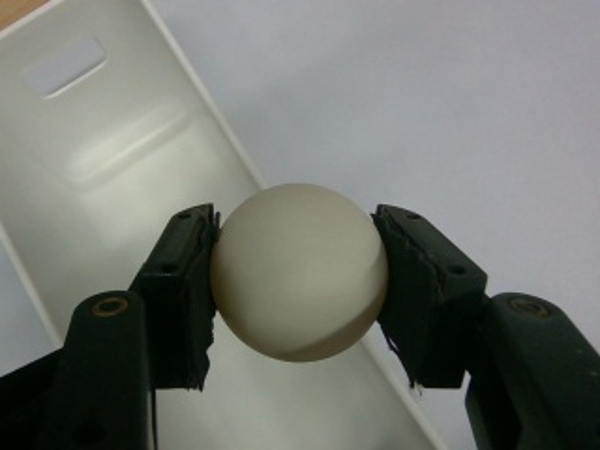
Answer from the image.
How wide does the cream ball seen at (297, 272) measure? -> Around 4 centimeters
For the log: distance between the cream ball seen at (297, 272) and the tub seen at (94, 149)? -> Around 21 centimeters
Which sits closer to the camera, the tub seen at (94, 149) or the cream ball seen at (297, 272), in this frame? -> The cream ball
